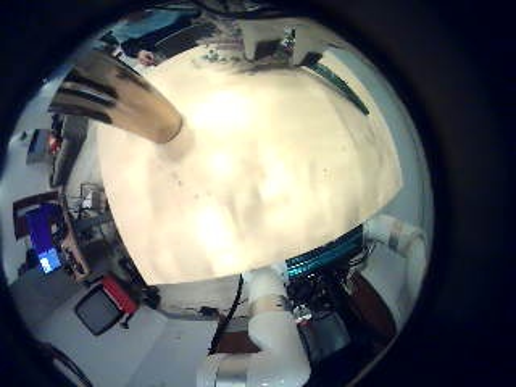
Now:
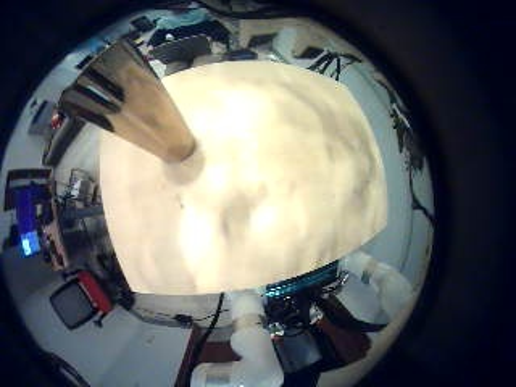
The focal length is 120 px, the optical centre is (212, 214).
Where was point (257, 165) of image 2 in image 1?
[253, 130]
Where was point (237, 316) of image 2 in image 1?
[255, 299]
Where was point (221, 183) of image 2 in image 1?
[220, 154]
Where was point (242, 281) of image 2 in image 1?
[259, 258]
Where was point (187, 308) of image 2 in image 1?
[212, 300]
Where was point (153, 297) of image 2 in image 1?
[178, 292]
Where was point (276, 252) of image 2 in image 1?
[292, 221]
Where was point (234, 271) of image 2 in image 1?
[249, 248]
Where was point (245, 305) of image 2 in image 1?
[263, 285]
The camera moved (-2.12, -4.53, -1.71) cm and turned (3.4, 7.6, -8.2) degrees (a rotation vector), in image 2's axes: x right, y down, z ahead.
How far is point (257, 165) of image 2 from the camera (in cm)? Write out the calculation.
In image 1: (253, 130)
Lens distortion: too large to triangulate
Estimated depth ≈ 27.0 cm
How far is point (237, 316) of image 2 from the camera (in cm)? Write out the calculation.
In image 1: (255, 299)
Lens distortion: too large to triangulate
Estimated depth ≈ 25.0 cm
